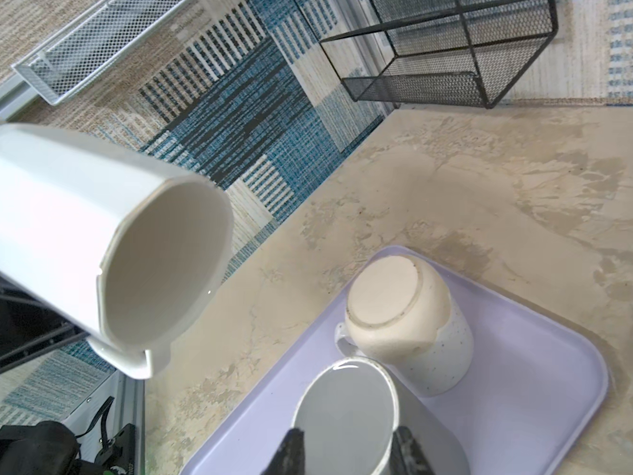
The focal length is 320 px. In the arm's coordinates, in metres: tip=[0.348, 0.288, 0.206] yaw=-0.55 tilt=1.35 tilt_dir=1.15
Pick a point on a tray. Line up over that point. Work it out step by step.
Tray: at (538, 379)
Where the gripper would land: below the image
Error right in the image ~ 0.067 m
Error up in the image ~ 0.092 m
Image right, in the arm's axes = (cos(yaw), sin(yaw)) = (cos(-0.55), sin(-0.55)) = (0.853, -0.523)
Image up, in the arm's axes = (-sin(yaw), cos(yaw)) = (0.523, 0.853)
Move = error right * image right + error up * image up = 0.067 * (0.853, -0.523) + 0.092 * (0.523, 0.853) = (0.105, 0.043) m
Goal = tip + move = (0.348, 0.288) + (0.105, 0.043) = (0.453, 0.331) m
Length of the move = sqrt(0.105**2 + 0.043**2) = 0.113 m
Lined up to begin with (within 0.02 m)? 0.113 >= 0.02, so no
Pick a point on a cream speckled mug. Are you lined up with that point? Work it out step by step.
Cream speckled mug: at (406, 319)
Where the gripper would land: below the image
Error right in the image ~ -0.001 m
Error up in the image ~ 0.109 m
Image right, in the arm's axes = (cos(yaw), sin(yaw)) = (cos(-0.55), sin(-0.55)) = (0.853, -0.523)
Image up, in the arm's axes = (-sin(yaw), cos(yaw)) = (0.523, 0.853)
Move = error right * image right + error up * image up = -0.001 * (0.853, -0.523) + 0.109 * (0.523, 0.853) = (0.056, 0.093) m
Goal = tip + move = (0.348, 0.288) + (0.056, 0.093) = (0.404, 0.381) m
Length of the move = sqrt(0.056**2 + 0.093**2) = 0.109 m
Lined up (within 0.02 m)? 0.109 >= 0.02, so no
